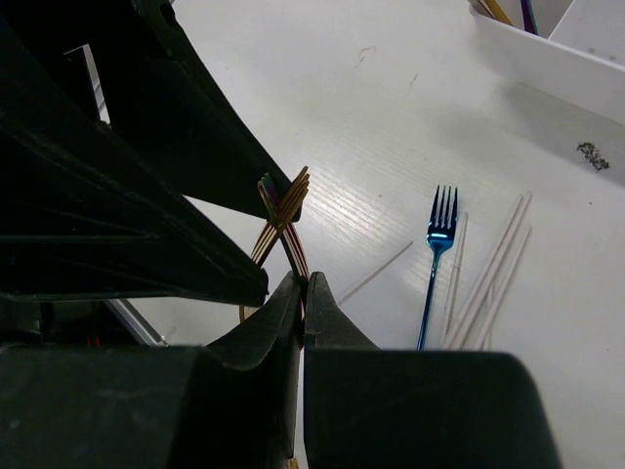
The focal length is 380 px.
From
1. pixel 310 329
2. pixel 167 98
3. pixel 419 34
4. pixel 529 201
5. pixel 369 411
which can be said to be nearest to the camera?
pixel 369 411

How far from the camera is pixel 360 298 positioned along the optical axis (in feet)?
1.180

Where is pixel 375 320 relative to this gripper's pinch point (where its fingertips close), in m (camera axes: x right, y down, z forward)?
(0.056, 0.063, 0.202)

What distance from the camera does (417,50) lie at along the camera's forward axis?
1.281ft

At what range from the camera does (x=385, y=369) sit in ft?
0.106

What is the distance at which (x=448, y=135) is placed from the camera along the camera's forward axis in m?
0.362

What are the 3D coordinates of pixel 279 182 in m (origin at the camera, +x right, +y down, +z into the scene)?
(-0.015, -0.018, 0.140)

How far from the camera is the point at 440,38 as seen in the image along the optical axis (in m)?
0.384

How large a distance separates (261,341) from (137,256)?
0.180ft

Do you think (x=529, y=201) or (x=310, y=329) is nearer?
(x=310, y=329)

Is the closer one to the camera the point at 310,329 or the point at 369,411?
the point at 369,411

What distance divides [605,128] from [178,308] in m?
0.448

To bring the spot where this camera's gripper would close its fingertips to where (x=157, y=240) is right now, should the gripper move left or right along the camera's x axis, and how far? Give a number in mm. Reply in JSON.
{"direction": "left", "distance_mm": 40}

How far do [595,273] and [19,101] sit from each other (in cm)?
36.2

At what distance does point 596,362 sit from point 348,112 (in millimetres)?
310

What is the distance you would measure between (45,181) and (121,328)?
39.6 cm

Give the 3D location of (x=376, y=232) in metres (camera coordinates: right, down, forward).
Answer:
(0.053, 0.000, 0.367)

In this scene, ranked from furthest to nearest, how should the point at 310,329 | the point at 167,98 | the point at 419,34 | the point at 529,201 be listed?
the point at 419,34, the point at 529,201, the point at 167,98, the point at 310,329

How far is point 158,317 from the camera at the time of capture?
434 millimetres

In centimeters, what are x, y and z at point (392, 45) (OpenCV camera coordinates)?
(7.5, -19.6, 40.1)

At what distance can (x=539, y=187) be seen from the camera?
0.327m

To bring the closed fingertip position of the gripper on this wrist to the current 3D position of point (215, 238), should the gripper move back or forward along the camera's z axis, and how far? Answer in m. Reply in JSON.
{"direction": "back", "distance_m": 0.043}

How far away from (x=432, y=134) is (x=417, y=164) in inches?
1.30

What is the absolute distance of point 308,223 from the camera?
39.4cm

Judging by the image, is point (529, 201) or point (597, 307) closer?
point (597, 307)

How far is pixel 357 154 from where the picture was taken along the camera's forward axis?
390 mm

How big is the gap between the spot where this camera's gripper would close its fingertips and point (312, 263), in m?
0.234
